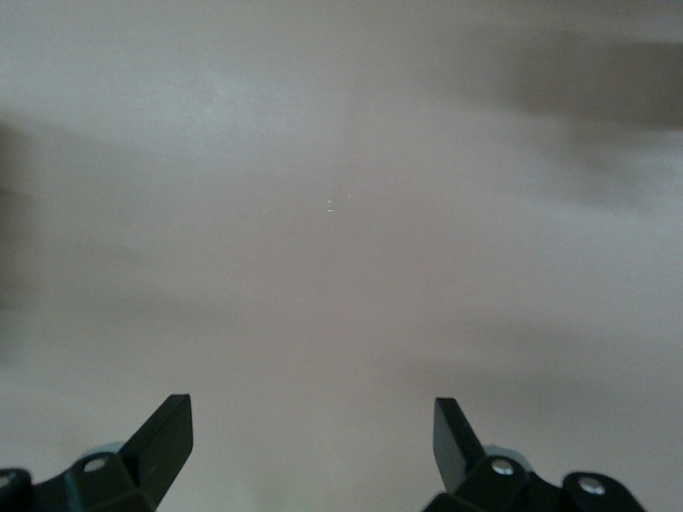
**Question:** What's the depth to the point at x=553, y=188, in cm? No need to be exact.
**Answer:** 52 cm

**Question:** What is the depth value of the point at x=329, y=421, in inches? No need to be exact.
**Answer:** 23 in

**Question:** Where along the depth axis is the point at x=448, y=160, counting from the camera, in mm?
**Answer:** 524 mm

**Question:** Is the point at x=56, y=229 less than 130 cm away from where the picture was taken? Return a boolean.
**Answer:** True

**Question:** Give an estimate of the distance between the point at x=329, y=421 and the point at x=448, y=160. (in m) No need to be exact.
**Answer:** 0.40 m

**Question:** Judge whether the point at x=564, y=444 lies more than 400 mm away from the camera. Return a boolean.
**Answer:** True

